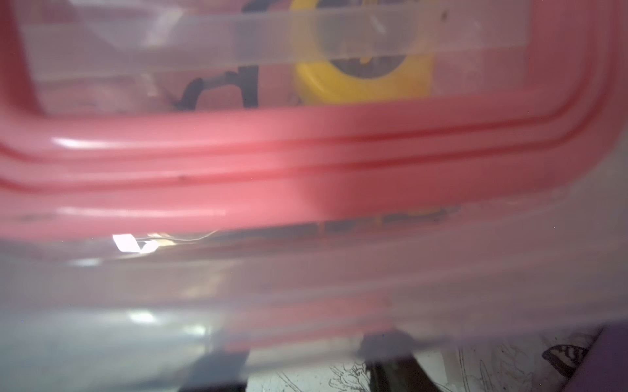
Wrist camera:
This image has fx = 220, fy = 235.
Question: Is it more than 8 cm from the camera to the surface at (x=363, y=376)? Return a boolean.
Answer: true

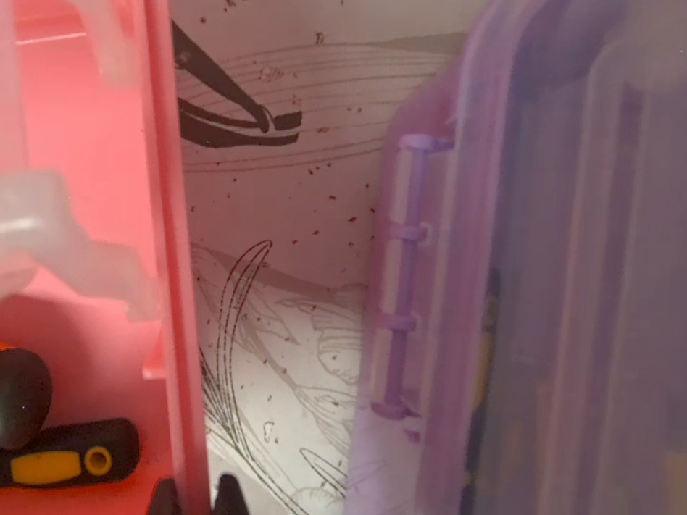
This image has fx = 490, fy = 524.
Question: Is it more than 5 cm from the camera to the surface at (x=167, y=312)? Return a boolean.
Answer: true

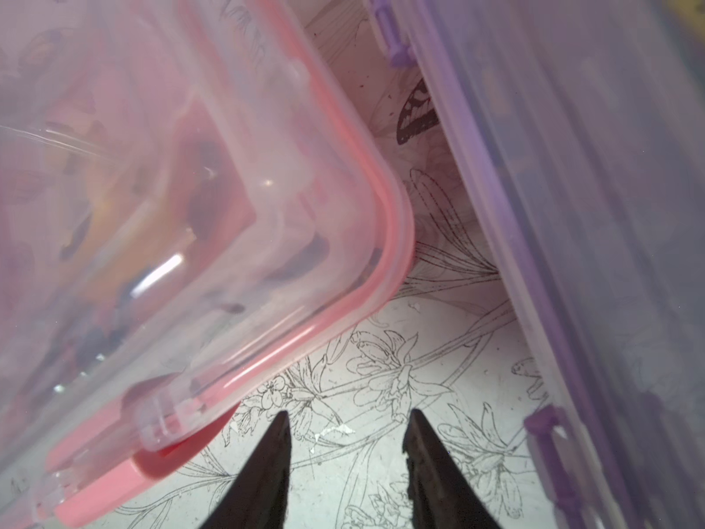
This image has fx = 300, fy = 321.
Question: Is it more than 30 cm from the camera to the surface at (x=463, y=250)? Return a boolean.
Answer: false

